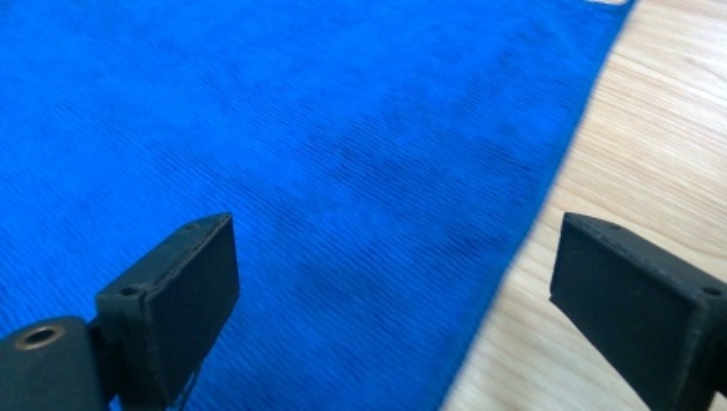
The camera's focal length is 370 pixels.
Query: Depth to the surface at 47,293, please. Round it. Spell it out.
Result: Twelve centimetres.
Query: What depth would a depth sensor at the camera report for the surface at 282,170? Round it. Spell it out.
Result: Fifteen centimetres.
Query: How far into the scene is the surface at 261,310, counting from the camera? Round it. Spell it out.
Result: Twelve centimetres.
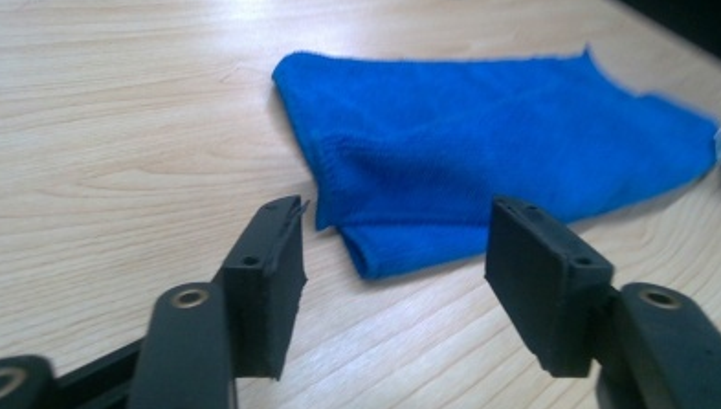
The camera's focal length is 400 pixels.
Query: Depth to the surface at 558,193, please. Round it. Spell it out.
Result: Twenty-one centimetres.
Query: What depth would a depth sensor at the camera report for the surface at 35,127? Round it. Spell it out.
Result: Seventeen centimetres.
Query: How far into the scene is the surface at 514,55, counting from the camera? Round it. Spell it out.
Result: Thirty-three centimetres.
